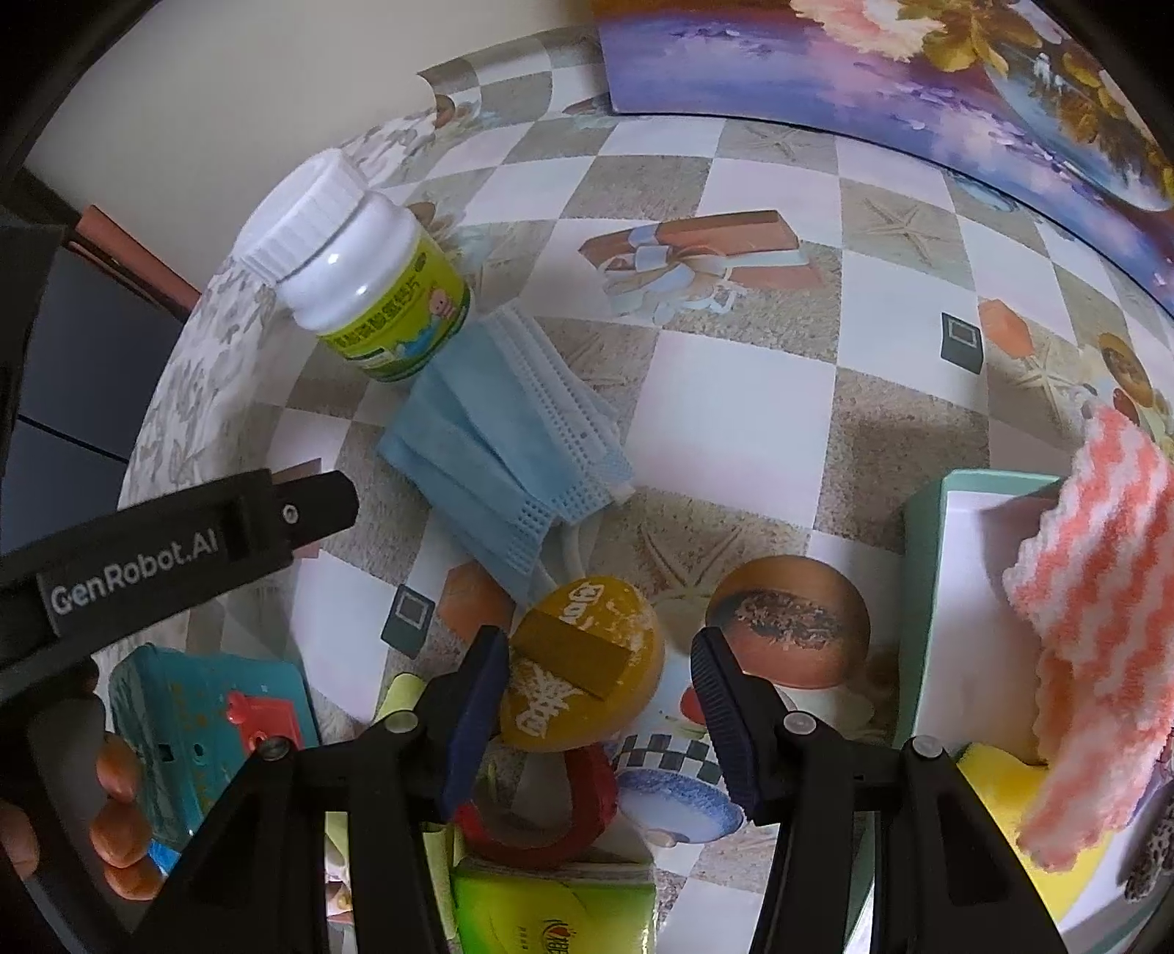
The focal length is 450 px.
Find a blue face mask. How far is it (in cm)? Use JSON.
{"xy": [499, 435], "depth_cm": 14.1}
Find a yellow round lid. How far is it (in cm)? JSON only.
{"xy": [548, 713], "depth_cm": 10.5}
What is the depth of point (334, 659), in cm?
16.5
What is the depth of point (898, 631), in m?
0.115
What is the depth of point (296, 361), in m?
0.219
